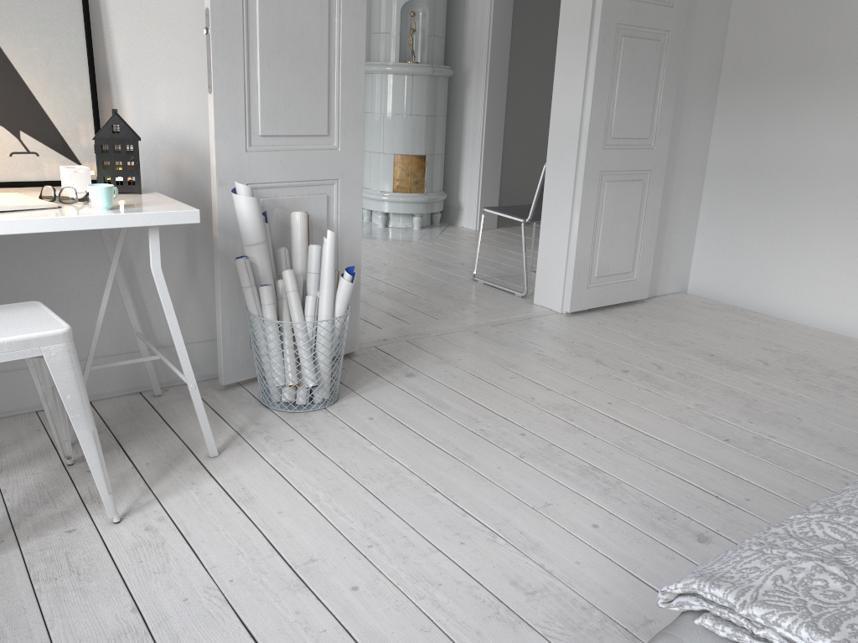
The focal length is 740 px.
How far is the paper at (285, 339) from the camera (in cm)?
268.8
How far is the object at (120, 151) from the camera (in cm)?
226.7
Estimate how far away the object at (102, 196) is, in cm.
196.9
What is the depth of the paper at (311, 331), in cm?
273.6
